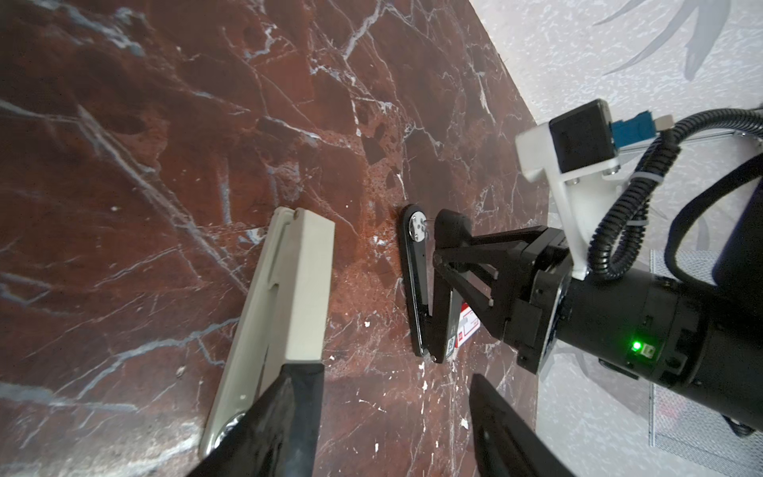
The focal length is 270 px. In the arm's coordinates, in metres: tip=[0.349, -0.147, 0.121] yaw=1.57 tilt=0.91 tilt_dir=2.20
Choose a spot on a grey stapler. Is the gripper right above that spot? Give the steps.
Grey stapler: pixel (284, 297)
Going straight down, the gripper lands at: (289, 346)
Offset right in the picture ≈ 0.004 m
Offset up in the picture ≈ 0.021 m
Picture right, in the arm's axes = (cos(yaw), sin(yaw)) = (cos(1.57), sin(1.57)) = (0.001, 1.000)
Picture up, in the arm's axes = (-sin(yaw), cos(yaw)) = (-1.000, 0.001)
Move = offset right × picture right + offset up × picture up = 0.004 × (0.001, 1.000) + 0.021 × (-1.000, 0.001) = (-0.021, 0.004) m
New position = tip + move = (0.349, -0.147) + (-0.021, 0.004) = (0.328, -0.143) m
Length of the move = √((-0.021)² + 0.004²) = 0.021 m
Lined up (within 0.02 m)? 0.021 ≥ 0.02, so no
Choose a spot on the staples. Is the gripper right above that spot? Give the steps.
Staples: pixel (468, 326)
Going straight down, the gripper lands at: (289, 346)
Offset right in the picture ≈ 0.283 m
Offset up in the picture ≈ -0.057 m, after correcting for the viewing angle (in raw pixels, the point is above the landing spot)
Picture right, in the arm's axes = (cos(yaw), sin(yaw)) = (cos(1.57), sin(1.57)) = (0.001, 1.000)
Picture up, in the arm's axes = (-sin(yaw), cos(yaw)) = (-1.000, 0.001)
Move = offset right × picture right + offset up × picture up = 0.283 × (0.001, 1.000) + (-0.057) × (-1.000, 0.001) = (0.057, 0.283) m
New position = tip + move = (0.349, -0.147) + (0.057, 0.283) = (0.406, 0.136) m
Length of the move = √(0.057² + 0.283²) = 0.289 m
Lined up (within 0.02 m)? 0.289 ≥ 0.02, so no
